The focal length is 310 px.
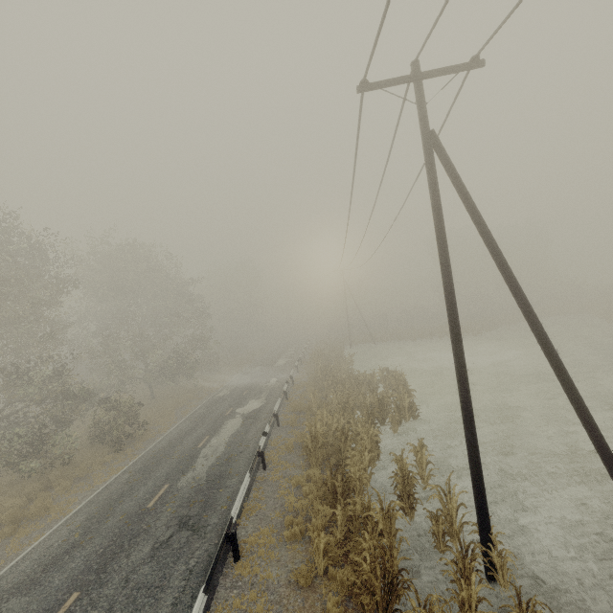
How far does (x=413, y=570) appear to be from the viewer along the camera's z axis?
797 cm

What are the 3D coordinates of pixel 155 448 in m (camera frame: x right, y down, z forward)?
(-8.88, 8.37, 18.05)

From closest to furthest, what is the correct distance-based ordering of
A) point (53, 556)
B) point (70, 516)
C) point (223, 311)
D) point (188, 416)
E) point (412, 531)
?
point (412, 531)
point (53, 556)
point (70, 516)
point (188, 416)
point (223, 311)

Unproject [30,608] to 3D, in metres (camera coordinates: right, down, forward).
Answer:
(-7.25, 7.93, 8.05)

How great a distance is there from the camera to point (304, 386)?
27672 mm

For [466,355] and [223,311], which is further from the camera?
[223,311]

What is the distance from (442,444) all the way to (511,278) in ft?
33.0

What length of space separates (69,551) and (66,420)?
980cm

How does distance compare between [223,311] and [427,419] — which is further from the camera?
[223,311]

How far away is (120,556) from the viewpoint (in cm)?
944

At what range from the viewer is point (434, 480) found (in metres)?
11.6

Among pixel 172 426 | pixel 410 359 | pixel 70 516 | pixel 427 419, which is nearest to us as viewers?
pixel 70 516

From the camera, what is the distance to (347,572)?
7621 mm

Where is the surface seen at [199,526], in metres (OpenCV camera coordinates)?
(-3.59, 7.40, 10.31)

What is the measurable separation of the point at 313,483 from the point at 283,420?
808 centimetres

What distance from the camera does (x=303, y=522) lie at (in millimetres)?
9945

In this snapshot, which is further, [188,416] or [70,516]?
[188,416]

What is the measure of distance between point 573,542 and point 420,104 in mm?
11890

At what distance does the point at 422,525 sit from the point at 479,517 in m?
2.77
